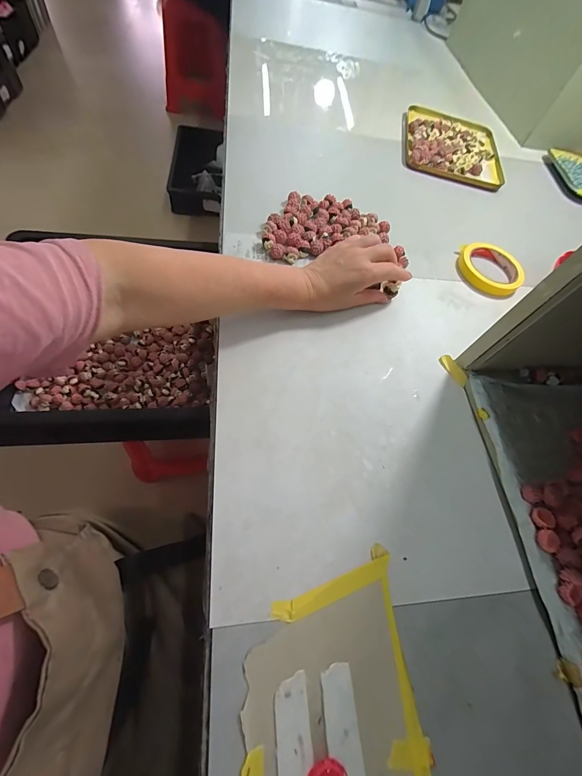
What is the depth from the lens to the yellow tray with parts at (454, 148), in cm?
66.7
